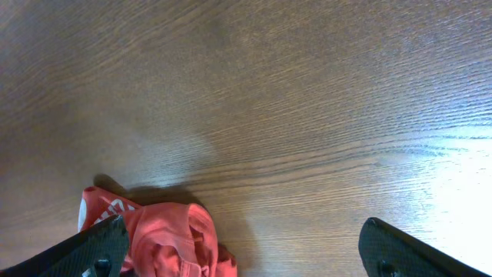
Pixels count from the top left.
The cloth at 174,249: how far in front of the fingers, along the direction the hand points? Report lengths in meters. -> 0.128 m
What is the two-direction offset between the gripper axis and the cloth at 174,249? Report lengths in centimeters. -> 7.8 cm to the left, 15.7 cm down
